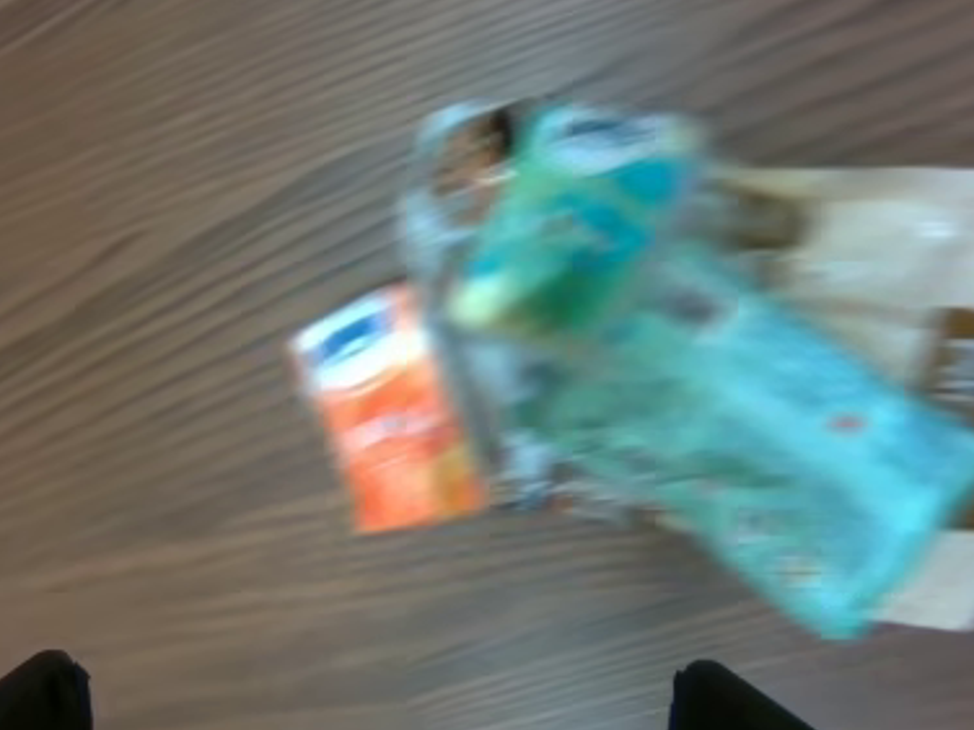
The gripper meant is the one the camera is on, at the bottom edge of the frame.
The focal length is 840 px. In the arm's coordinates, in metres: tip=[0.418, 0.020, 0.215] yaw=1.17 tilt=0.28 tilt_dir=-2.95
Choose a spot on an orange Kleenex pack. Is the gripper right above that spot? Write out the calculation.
Orange Kleenex pack: pixel (363, 353)
Spot straight below the gripper: (491, 388)
Error right in the image: about -0.040 m
Error up in the image: about 0.012 m
Image right, in the arm's axes = (cos(yaw), sin(yaw)) = (cos(1.17), sin(1.17)) = (0.390, 0.921)
Image up, in the arm's axes = (-sin(yaw), cos(yaw)) = (-0.921, 0.390)
Move = error right * image right + error up * image up = -0.040 * (0.390, 0.921) + 0.012 * (-0.921, 0.390) = (-0.027, -0.032) m
New position = tip + move = (0.418, 0.020) + (-0.027, -0.032) = (0.391, -0.012) m
Length of the move = sqrt((-0.027)^2 + (-0.032)^2) = 0.042 m
Lined up (within 0.02 m)? 0.042 >= 0.02, so no
